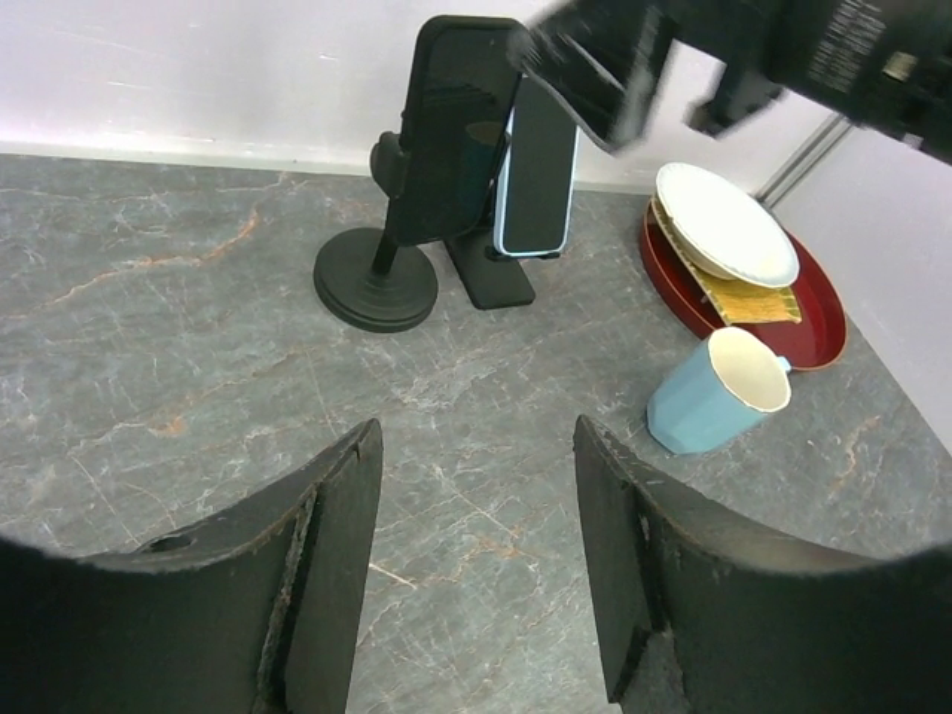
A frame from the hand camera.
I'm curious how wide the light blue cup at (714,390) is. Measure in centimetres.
7.5
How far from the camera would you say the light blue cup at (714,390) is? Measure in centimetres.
46.7
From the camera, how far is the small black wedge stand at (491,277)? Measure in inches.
22.8
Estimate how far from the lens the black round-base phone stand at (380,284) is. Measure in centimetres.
51.2
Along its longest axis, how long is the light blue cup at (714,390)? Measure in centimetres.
12.6
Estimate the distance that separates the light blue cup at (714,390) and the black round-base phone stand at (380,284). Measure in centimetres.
29.4
